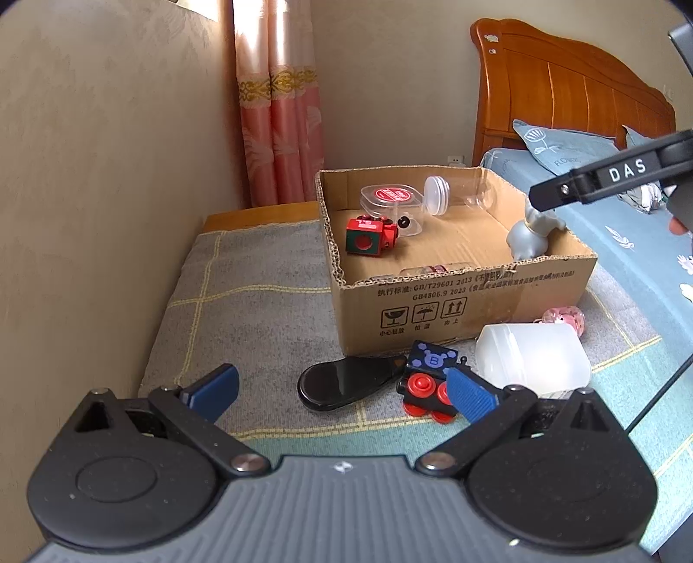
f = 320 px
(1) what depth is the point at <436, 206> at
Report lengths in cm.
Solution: 41.2 centimeters
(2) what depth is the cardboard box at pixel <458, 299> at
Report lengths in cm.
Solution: 23.3 centimeters
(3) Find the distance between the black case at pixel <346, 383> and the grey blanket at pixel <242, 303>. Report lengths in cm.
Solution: 13.9 centimeters
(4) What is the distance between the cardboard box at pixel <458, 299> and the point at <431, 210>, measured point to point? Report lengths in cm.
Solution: 22.6 centimeters
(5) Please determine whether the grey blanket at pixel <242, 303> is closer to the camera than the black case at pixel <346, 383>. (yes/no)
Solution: no
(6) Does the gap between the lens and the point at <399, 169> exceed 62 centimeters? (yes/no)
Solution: no
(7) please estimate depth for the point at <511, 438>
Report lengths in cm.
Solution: 7.3 centimeters
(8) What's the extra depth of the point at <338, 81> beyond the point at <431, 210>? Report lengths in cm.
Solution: 70.5 centimeters
